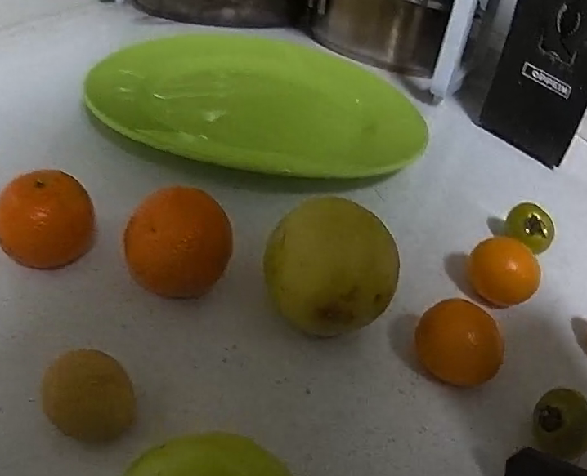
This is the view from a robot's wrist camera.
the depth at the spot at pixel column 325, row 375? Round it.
18cm.

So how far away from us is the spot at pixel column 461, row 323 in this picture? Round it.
18cm.

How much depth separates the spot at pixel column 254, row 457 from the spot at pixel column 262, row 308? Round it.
9cm.

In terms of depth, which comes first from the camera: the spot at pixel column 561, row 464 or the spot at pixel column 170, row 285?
The spot at pixel column 561, row 464.

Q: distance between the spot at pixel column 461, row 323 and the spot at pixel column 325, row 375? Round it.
5cm.

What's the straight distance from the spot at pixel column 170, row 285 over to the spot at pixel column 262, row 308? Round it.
4cm.

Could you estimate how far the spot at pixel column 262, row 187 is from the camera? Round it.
26cm.

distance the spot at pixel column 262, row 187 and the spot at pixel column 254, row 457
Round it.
18cm.

